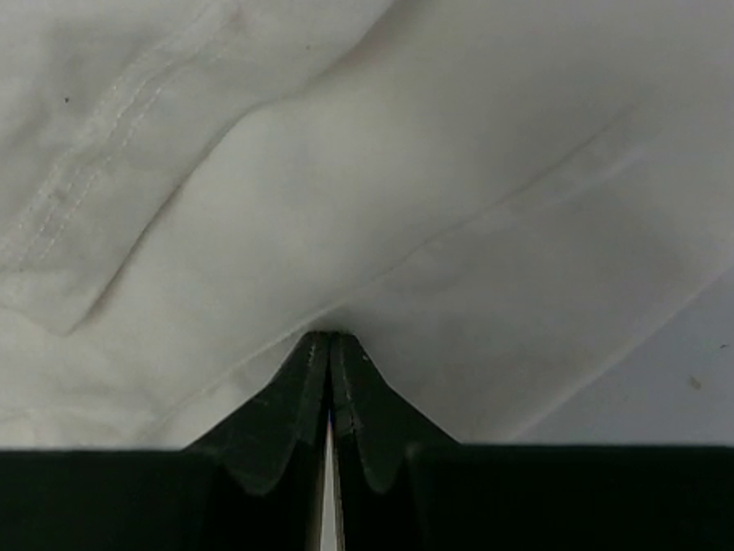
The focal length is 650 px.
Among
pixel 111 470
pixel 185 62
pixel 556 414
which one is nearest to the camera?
pixel 111 470

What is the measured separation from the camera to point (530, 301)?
0.146 metres

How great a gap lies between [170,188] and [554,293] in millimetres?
86

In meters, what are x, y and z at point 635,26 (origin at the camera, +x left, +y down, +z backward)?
(-0.050, -0.046, -0.121)

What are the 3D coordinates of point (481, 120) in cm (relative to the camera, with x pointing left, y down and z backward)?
(-2.2, -3.0, -12.7)

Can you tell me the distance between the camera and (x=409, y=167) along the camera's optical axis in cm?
13.0

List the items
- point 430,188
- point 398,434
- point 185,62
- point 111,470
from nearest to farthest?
point 111,470, point 398,434, point 185,62, point 430,188

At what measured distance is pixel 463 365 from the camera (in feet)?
0.500

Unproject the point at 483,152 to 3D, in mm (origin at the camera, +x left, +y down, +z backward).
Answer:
(-23, -25, -130)

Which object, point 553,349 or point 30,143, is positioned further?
point 553,349

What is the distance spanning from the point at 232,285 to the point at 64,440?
0.187ft

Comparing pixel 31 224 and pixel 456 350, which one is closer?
pixel 31 224

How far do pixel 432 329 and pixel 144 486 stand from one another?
11.4 cm

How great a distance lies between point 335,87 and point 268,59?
0.052 feet

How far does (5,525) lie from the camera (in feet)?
0.102

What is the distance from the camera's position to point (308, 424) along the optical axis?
9.3 centimetres

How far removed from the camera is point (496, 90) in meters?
0.125

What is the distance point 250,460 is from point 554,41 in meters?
0.093

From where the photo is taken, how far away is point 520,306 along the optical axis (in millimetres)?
146

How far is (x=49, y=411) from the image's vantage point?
0.479 feet

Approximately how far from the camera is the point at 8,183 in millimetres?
118

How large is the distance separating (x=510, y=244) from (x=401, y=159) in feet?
0.101
